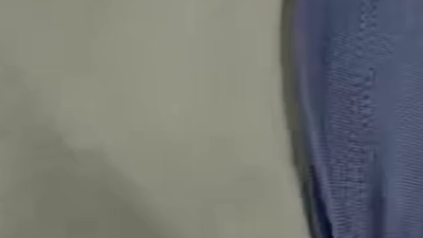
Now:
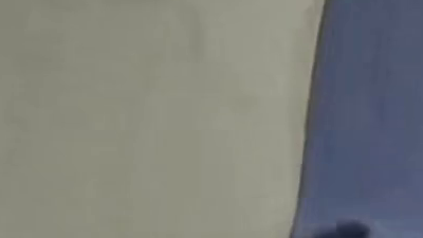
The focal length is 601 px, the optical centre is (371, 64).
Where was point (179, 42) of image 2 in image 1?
out of view
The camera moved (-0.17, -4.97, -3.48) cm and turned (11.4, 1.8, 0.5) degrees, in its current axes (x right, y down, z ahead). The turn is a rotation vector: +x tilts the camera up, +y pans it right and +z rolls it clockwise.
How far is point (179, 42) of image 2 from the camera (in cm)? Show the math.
In image 1: out of view, so can't triangulate
Depth by eye ~ 20.5 cm
